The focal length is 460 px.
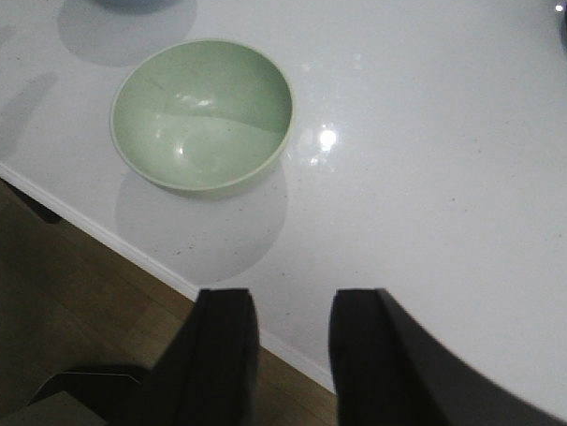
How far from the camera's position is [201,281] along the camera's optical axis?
34.0 cm

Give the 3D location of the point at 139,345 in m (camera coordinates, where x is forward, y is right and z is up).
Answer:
(1.029, -0.316, -0.292)

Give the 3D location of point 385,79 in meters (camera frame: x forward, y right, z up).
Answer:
(0.416, 0.093, 0.121)

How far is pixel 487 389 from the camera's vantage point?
0.249ft

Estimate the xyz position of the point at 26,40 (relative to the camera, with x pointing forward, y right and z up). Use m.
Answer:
(0.434, -0.243, 0.163)

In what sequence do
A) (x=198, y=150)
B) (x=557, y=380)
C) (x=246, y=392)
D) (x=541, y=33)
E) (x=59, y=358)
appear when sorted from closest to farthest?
1. (x=246, y=392)
2. (x=557, y=380)
3. (x=198, y=150)
4. (x=541, y=33)
5. (x=59, y=358)

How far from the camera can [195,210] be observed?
0.362 m

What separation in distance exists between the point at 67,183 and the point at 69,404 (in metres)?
0.615

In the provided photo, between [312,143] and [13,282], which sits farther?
[13,282]

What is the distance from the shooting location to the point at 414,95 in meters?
0.408

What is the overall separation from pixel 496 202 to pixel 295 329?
18.7 centimetres

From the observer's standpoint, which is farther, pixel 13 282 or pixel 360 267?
pixel 13 282

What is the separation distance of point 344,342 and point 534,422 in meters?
0.035

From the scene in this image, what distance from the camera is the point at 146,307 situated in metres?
1.062

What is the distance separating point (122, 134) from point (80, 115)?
95mm

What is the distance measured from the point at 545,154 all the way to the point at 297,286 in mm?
236

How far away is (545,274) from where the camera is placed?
0.342 metres

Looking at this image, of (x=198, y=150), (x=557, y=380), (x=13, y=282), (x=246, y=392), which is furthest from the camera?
(x=13, y=282)

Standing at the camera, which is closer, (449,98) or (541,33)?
(449,98)

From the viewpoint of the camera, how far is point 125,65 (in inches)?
16.61

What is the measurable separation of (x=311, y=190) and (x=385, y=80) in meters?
0.132

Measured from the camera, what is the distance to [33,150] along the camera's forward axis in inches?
15.15

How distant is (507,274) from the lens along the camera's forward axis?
1.122ft
